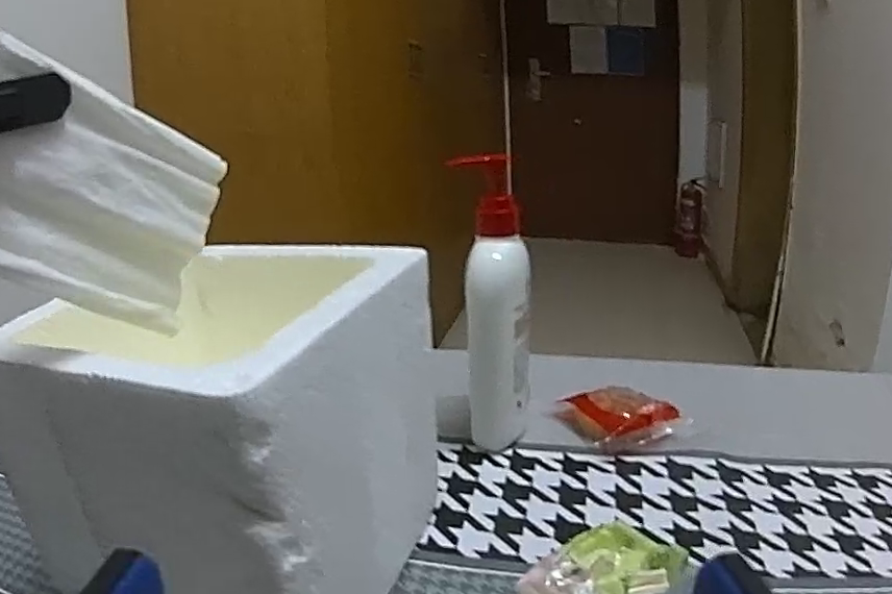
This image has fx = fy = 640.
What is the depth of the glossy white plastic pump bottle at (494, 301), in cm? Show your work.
Physical size ≈ 4.3 cm
Edge pixels: (465, 304), (529, 299)
Size in pixels = √((529 - 465)² + (304 - 299)²) = 64 px
Distance from the camera = focal length · physical size / size in pixels = 640 · 4.3 / 64 = 43.0 cm
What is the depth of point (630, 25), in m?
3.22
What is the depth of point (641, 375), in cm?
53.5
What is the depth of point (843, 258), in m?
1.37
